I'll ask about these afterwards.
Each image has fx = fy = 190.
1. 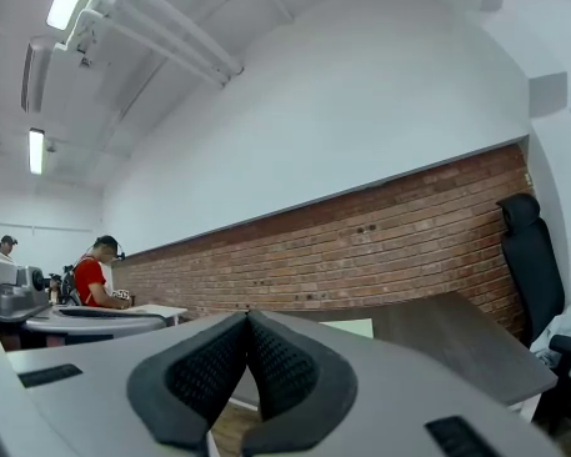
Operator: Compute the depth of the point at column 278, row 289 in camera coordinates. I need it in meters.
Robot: 1.33 meters.
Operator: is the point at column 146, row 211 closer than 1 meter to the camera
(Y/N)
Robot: N.
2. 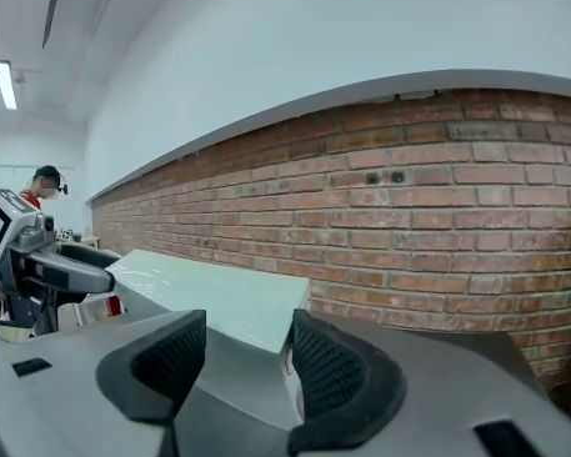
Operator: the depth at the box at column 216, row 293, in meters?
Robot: 0.11 meters.
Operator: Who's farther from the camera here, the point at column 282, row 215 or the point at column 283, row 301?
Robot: The point at column 282, row 215.
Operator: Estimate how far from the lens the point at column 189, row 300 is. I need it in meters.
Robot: 0.11 meters.
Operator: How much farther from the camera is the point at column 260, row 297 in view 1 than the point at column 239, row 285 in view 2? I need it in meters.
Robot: 1.27 meters.
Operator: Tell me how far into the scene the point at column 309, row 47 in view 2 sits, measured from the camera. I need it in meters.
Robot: 0.42 meters.
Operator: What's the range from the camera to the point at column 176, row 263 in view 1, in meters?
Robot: 1.85 meters.
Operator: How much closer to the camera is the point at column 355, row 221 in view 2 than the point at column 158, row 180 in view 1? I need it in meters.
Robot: 1.30 meters.
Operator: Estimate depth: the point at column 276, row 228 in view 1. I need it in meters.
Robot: 1.35 meters.
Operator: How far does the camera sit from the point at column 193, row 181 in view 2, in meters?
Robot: 0.90 meters.
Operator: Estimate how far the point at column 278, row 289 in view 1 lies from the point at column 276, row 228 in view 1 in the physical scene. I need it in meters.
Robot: 0.45 meters.
